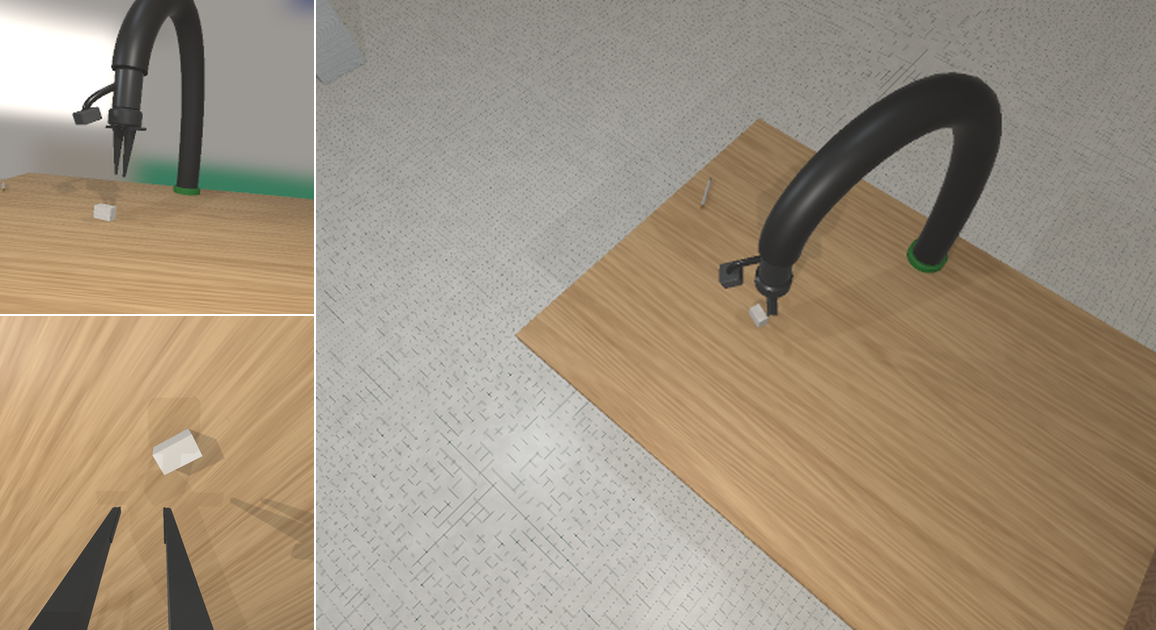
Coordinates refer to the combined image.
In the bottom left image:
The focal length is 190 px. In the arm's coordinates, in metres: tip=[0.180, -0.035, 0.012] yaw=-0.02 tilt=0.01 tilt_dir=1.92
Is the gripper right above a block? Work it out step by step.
Block: at (176, 452)
Where the gripper would land: (150, 458)
Offset right in the picture ≈ 0.026 m
Offset up in the picture ≈ 0.016 m
Picture right, in the arm's axes = (cos(yaw), sin(yaw)) = (cos(-0.02), sin(-0.02)) = (1.000, -0.020)
Picture up, in the arm's axes = (-sin(yaw), cos(yaw)) = (0.020, 1.000)
Move = offset right × picture right + offset up × picture up = 0.026 × (1.000, -0.020) + 0.016 × (0.020, 1.000) = (0.026, 0.015) m
New position = tip + move = (0.180, -0.035) + (0.026, 0.015) = (0.206, -0.020) m
Length of the move = √(0.026² + 0.015²) = 0.030 m
Lined up (within 0.02 m)? 0.030 ≥ 0.02, so no
